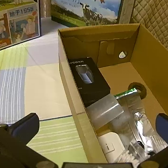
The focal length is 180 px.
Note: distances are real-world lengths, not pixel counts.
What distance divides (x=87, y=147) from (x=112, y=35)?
266mm

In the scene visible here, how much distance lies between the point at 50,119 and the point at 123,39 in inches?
10.37

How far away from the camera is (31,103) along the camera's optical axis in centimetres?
39.1

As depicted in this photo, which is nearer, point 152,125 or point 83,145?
point 83,145

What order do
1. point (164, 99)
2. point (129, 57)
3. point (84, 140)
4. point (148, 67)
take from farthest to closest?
1. point (129, 57)
2. point (148, 67)
3. point (164, 99)
4. point (84, 140)

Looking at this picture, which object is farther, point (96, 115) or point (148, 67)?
point (148, 67)

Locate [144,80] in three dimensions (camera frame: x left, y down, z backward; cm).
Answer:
(-16.1, -0.8, -45.9)

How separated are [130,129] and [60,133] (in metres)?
0.138

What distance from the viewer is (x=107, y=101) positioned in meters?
0.343

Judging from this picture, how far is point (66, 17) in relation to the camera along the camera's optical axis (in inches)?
23.69

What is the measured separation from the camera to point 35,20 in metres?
0.516

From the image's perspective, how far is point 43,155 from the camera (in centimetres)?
31.1

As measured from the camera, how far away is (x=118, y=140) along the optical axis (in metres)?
0.295

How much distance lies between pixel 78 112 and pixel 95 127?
0.077m

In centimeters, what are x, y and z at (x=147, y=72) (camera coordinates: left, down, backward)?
(-16.2, -2.8, -43.6)

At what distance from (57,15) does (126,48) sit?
1.010 feet

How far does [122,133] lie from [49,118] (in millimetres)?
155

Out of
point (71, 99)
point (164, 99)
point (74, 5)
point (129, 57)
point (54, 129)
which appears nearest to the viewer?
point (71, 99)

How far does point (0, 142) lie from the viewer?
0.077 m

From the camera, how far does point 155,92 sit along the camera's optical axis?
418 mm

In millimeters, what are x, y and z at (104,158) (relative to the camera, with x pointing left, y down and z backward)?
(-21, 85, -188)

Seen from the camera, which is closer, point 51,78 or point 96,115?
point 96,115

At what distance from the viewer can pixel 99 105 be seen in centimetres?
34.6
